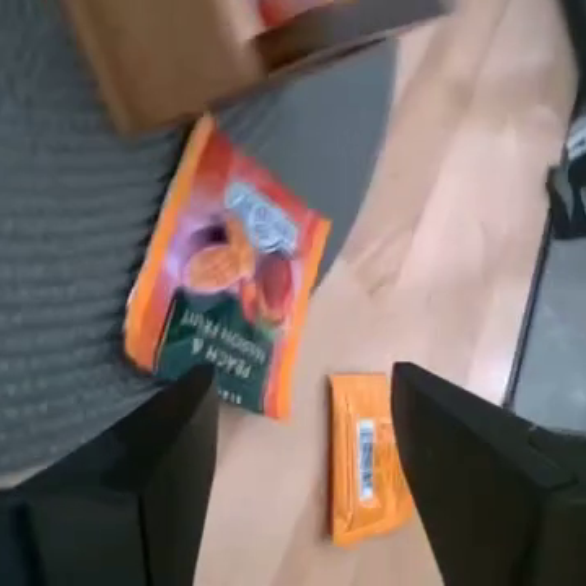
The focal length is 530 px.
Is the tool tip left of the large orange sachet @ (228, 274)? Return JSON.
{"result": false}

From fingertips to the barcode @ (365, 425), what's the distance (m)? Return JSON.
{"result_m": 0.117}

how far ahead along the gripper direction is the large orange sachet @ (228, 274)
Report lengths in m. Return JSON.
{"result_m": 0.056}

